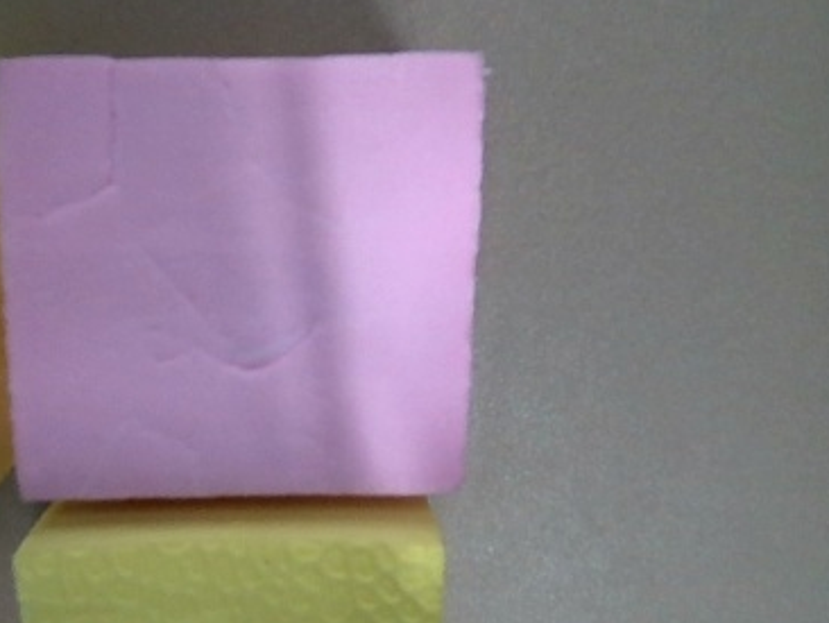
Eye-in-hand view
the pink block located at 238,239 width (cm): 6.2
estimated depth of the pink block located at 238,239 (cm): 11.5
